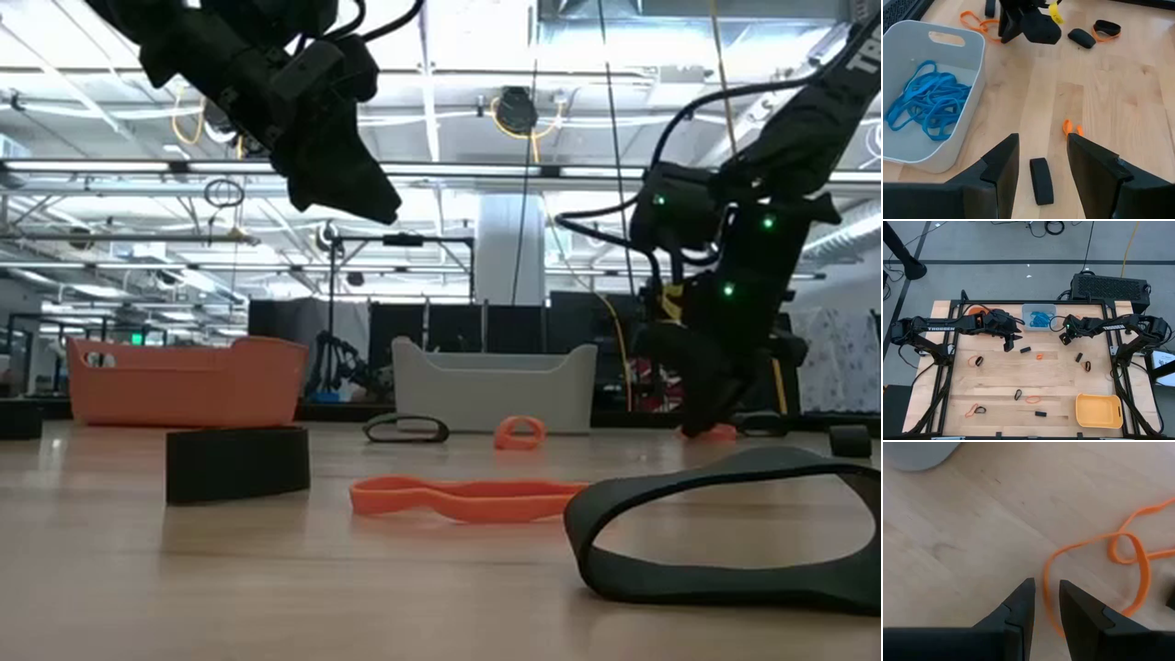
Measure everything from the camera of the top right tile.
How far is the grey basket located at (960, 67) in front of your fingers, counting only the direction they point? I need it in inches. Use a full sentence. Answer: The approach depth from the fingertips to the grey basket located at (960, 67) is about 9.8 inches.
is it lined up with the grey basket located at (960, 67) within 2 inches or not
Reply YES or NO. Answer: NO
